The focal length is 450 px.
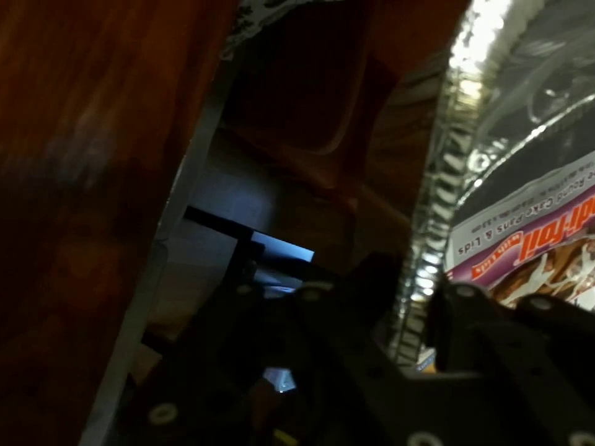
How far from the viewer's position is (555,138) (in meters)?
0.197

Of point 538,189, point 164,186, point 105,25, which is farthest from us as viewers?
point 164,186

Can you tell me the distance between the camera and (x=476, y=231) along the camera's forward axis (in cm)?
20.4

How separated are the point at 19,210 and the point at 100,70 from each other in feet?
0.284

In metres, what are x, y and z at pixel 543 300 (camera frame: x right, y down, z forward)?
(0.064, 0.020, 0.116)

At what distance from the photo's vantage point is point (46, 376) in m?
0.298

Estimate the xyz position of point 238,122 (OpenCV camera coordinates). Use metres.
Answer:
(-0.200, -0.340, 1.550)

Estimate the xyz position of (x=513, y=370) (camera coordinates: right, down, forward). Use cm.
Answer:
(4.2, 2.8, 8.7)

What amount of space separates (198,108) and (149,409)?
0.277 m

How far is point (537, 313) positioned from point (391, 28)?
1.770 m

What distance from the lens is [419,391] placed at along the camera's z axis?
80 millimetres

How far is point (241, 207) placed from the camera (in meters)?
2.132

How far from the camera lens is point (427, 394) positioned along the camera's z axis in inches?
3.18

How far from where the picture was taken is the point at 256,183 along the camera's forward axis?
85.96 inches

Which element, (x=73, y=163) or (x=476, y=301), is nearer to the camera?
(x=476, y=301)

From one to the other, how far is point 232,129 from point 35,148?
1384mm

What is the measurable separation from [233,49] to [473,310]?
120.6cm

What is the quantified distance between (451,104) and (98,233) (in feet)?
0.818

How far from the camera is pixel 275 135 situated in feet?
4.929

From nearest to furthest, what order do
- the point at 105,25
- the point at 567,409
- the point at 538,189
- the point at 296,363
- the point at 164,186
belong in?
1. the point at 567,409
2. the point at 296,363
3. the point at 538,189
4. the point at 105,25
5. the point at 164,186

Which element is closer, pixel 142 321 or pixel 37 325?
pixel 37 325

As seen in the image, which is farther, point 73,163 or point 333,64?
point 333,64

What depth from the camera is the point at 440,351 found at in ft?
0.419
